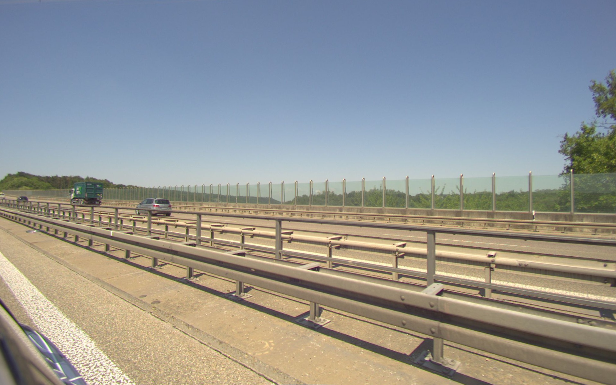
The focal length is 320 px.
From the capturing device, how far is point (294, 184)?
33056 mm

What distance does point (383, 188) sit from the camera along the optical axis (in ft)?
87.0

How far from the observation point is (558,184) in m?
19.0

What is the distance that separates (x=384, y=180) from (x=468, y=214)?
699cm

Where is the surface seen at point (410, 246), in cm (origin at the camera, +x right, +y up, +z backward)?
(367, -184, -1097)

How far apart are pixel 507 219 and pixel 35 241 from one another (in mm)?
23971

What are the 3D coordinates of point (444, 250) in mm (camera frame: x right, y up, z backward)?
(4499, -1832, -10206)

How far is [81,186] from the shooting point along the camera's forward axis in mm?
52689

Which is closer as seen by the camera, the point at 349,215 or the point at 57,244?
the point at 57,244

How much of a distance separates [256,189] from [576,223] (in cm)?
2827

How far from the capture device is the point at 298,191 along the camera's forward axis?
108 ft

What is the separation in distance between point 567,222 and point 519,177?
3562mm

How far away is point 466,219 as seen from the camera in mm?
21038

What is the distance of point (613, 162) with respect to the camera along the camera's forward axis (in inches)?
763

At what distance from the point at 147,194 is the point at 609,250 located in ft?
196

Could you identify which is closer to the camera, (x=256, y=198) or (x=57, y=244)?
(x=57, y=244)

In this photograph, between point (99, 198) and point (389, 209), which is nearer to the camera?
point (389, 209)

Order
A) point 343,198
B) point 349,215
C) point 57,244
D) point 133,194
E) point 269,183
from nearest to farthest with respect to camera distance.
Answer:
1. point 57,244
2. point 349,215
3. point 343,198
4. point 269,183
5. point 133,194

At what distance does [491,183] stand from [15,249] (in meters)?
24.3

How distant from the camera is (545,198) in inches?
765

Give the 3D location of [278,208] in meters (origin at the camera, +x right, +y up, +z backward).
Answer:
(-2.67, -1.80, -34.44)

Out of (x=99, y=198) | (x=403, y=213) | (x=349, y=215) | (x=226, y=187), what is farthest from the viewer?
(x=99, y=198)

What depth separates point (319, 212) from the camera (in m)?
30.7
